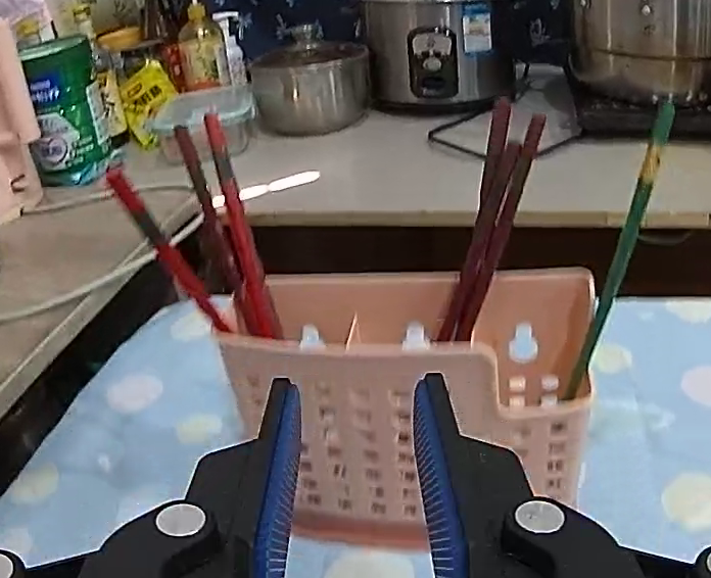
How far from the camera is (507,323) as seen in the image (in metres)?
0.335

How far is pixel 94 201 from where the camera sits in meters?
0.729

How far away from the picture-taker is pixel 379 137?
888mm

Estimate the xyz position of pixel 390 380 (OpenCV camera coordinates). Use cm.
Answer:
(1.6, 4.2, 28.8)

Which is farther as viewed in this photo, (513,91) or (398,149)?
(513,91)

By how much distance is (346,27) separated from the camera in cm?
119.1

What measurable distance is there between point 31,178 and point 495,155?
65.7 cm

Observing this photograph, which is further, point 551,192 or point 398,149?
point 398,149

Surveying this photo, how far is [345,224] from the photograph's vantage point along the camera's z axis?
2.349ft

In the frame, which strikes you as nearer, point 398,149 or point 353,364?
point 353,364

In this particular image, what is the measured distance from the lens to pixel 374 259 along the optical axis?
74.7cm

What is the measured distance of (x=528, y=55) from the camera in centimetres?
113.5

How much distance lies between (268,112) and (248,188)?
210 mm

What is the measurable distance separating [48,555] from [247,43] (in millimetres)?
1148

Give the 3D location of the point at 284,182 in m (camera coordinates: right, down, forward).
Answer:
(-0.088, -0.132, 0.775)

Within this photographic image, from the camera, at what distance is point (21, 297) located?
538 mm

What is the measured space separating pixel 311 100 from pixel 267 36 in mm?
468

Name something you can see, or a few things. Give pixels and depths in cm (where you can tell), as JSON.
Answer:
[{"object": "green chopstick", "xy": [625, 242], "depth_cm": 29.4}, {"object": "pink slotted holder", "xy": [404, 403]}]
